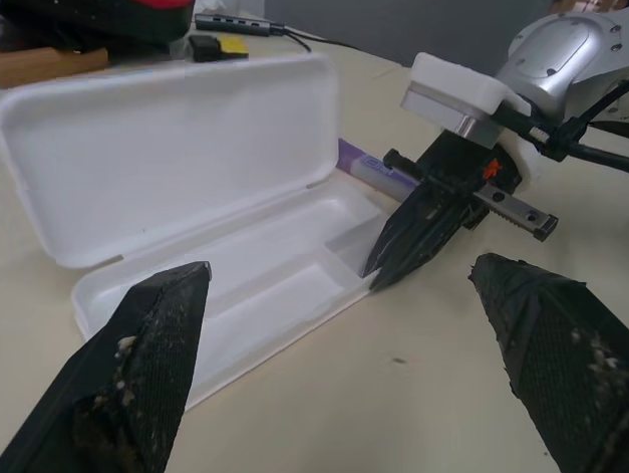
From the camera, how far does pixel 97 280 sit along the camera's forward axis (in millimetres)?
218

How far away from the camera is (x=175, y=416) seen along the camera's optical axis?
0.075 meters

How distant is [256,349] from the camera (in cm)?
19.1

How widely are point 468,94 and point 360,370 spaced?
0.144 m

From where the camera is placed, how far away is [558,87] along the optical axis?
0.729 feet

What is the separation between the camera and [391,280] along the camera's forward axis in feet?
0.798

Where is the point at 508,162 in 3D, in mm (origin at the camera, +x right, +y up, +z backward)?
(116, 45, -239)

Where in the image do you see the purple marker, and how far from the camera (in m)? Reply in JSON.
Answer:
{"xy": [371, 169], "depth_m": 0.345}

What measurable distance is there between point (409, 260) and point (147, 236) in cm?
15.6

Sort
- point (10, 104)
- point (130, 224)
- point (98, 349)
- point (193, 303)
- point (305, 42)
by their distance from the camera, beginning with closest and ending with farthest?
point (98, 349) → point (193, 303) → point (10, 104) → point (130, 224) → point (305, 42)

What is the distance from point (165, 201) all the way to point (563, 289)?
211mm

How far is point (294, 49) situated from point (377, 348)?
597mm

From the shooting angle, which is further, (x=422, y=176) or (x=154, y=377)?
(x=422, y=176)

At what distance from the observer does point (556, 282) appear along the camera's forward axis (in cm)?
7.7

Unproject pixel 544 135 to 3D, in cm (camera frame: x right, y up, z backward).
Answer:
(11.9, 5.2, -20.6)

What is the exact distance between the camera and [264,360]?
0.194 metres

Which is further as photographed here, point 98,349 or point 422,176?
point 422,176

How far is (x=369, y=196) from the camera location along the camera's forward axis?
13.22 inches
